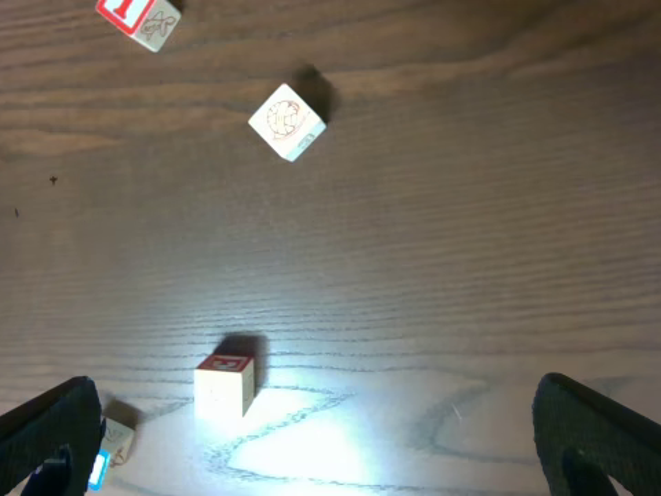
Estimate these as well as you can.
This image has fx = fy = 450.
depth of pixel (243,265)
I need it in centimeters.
28.8 centimeters.
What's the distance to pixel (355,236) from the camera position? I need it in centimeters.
27.8 centimeters.
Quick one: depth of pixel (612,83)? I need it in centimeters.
25.5 centimeters.
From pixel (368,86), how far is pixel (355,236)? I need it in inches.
3.6 inches.
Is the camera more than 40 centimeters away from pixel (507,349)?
Nope.
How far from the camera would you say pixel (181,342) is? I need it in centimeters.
29.8 centimeters.
